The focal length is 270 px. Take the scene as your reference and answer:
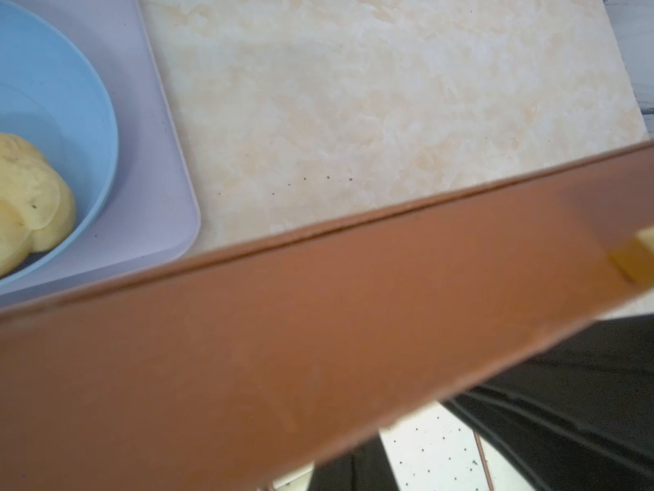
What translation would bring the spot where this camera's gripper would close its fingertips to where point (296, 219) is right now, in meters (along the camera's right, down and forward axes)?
(-0.032, -0.076, 0.161)

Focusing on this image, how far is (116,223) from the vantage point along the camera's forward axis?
21.9 centimetres

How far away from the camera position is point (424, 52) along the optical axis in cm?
31.6

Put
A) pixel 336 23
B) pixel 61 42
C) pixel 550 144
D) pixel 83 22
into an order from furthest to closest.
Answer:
pixel 550 144 > pixel 336 23 > pixel 83 22 > pixel 61 42

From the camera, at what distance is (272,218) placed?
0.249 metres

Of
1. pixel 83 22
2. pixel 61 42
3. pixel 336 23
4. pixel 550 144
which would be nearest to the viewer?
pixel 61 42

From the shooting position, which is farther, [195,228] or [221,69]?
[221,69]

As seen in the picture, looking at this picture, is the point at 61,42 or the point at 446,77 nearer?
the point at 61,42

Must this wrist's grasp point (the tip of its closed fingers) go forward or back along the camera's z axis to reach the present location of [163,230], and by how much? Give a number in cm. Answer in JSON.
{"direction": "forward", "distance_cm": 13.3}

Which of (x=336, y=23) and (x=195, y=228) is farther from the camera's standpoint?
(x=336, y=23)

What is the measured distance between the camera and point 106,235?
21.6 cm

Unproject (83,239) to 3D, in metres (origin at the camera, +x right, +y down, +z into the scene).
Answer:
(-0.179, -0.004, 0.213)

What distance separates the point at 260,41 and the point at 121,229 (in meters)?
0.201

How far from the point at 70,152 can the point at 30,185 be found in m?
0.047

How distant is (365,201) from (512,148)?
0.673ft

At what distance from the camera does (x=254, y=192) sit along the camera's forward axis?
24.9 centimetres

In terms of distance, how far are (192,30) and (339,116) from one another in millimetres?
146

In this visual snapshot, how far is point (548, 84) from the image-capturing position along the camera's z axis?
355 millimetres

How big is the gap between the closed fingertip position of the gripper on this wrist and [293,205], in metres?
0.189

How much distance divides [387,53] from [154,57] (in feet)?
0.732

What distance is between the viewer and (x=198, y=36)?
261 millimetres

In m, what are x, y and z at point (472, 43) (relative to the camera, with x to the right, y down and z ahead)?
(0.176, -0.227, 0.334)

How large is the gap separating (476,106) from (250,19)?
25.7cm

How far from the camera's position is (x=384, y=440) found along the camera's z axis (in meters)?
0.204

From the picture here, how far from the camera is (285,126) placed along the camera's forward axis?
0.266 m

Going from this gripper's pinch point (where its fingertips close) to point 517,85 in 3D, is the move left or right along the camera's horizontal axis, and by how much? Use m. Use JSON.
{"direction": "right", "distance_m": 0.234}

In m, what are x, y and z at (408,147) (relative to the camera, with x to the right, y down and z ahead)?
(0.087, -0.097, 0.293)
